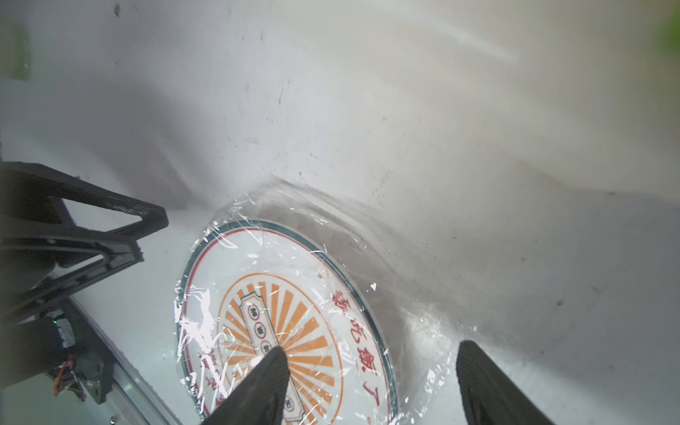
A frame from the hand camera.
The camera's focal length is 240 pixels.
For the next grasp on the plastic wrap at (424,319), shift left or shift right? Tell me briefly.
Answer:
Right, as far as I can tell.
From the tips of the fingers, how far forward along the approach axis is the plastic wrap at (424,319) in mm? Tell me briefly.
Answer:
Around 27 millimetres forward.
